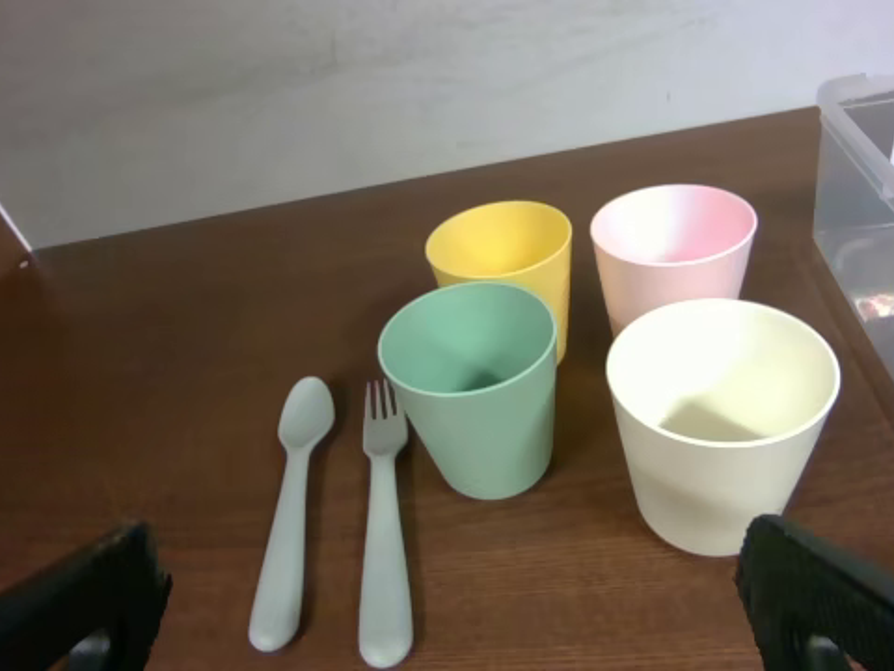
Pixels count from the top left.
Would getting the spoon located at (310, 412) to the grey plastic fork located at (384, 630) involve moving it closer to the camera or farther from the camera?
closer
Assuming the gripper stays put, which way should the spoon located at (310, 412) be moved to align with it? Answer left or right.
right
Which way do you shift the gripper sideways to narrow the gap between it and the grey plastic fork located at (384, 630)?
left
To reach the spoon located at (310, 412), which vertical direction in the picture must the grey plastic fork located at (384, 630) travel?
up
